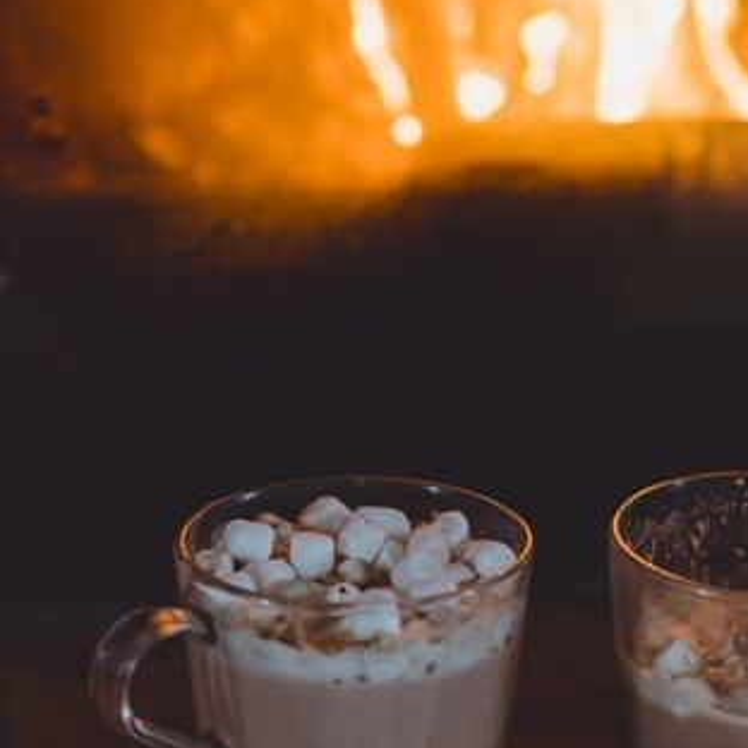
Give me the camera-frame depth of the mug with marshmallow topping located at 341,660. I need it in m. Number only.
0.871

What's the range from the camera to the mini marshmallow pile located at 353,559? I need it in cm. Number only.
90.9

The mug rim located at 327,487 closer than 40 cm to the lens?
No.

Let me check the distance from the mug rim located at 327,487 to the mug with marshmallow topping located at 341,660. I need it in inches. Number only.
3.7

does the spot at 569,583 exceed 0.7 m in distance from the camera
Yes.

